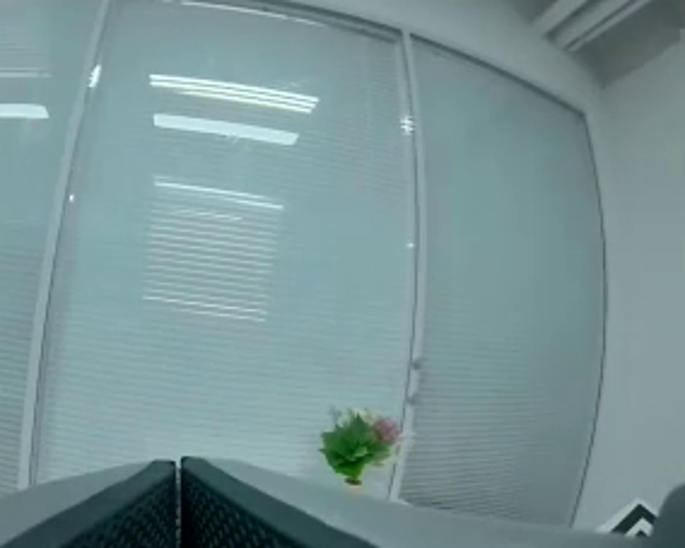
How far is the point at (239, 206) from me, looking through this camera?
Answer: 105.0cm
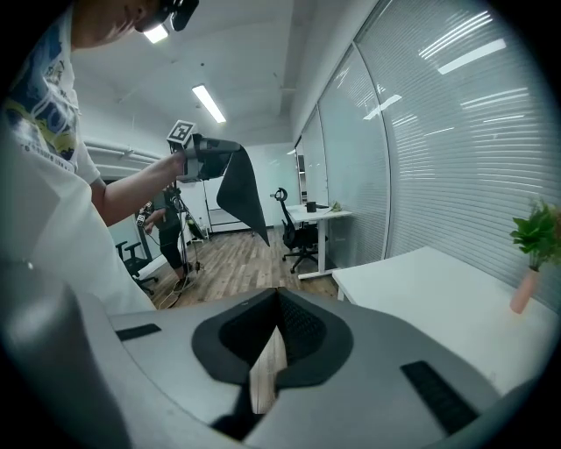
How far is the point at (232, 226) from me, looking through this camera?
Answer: 404.5cm
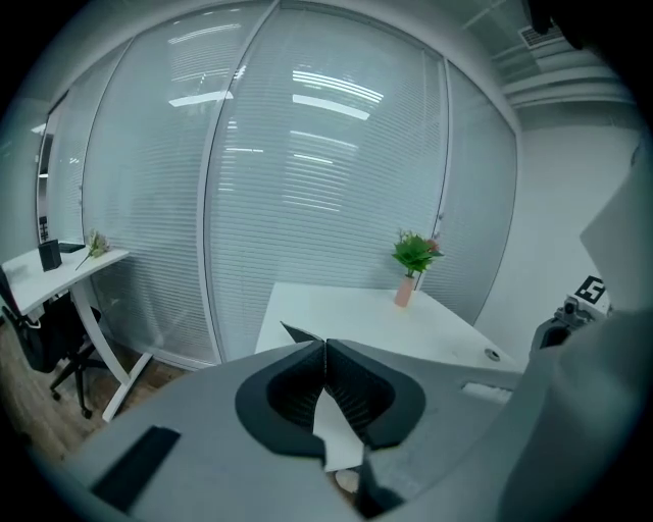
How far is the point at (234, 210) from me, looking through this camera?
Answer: 56.2cm
